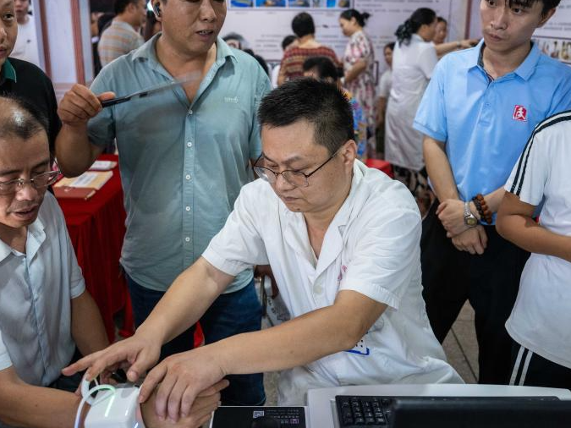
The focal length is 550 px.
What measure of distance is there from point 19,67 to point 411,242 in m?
1.49

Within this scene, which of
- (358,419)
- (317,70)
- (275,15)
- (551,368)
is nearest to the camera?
(358,419)

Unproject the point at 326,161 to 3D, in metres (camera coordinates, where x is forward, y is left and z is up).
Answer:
(1.26, -0.09, 0.12)

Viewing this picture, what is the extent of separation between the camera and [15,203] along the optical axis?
1251 mm

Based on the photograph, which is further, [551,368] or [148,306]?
[148,306]

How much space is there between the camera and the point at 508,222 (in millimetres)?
1535

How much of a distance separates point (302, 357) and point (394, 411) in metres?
0.56

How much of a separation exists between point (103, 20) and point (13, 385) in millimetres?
4042

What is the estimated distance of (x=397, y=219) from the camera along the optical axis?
4.16 feet

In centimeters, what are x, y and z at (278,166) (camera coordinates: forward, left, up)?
(126, 2, 11)

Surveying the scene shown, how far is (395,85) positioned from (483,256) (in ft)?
11.4

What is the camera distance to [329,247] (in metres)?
1.31

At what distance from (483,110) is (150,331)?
1.24 m

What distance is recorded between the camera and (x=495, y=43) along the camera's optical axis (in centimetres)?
174

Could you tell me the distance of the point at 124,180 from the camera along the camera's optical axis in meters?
1.77

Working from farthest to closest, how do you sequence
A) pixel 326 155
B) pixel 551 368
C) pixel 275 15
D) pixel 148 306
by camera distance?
pixel 275 15 → pixel 148 306 → pixel 551 368 → pixel 326 155

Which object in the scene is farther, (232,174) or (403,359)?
(232,174)

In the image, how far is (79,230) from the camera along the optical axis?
7.58 ft

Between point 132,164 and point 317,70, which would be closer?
point 132,164

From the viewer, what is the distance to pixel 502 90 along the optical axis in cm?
177

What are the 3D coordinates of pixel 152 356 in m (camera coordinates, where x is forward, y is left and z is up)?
(1.23, 0.30, -0.32)

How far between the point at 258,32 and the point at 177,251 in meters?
4.35

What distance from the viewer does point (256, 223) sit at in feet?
4.73
